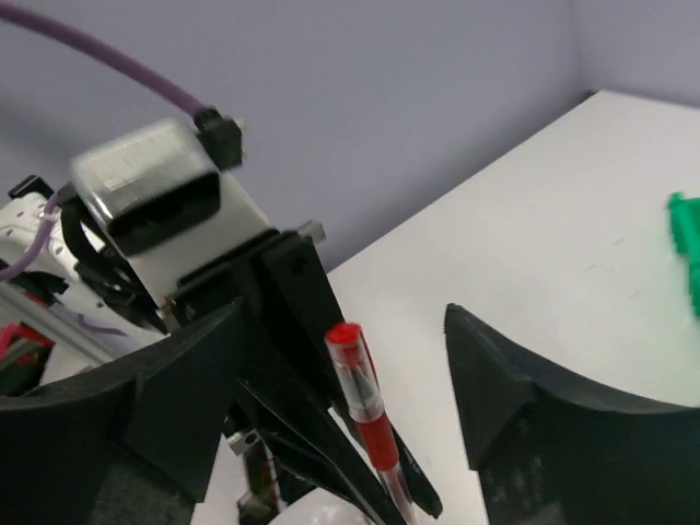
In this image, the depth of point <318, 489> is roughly 0.480 m.
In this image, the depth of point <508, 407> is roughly 0.086 m.
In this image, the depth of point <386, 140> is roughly 0.744 m.
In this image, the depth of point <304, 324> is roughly 0.176 m.
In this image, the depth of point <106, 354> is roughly 0.729 m.
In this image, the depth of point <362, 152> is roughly 0.739 m.
